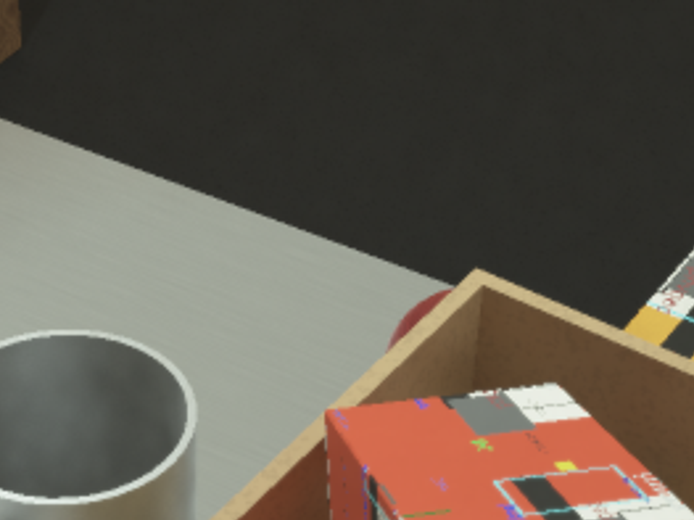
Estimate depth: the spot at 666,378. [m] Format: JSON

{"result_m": 0.738}

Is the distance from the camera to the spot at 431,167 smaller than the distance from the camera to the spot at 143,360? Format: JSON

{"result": false}

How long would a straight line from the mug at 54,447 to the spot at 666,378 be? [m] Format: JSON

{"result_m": 0.224}

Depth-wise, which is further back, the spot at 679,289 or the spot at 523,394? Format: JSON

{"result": "spot at 679,289"}

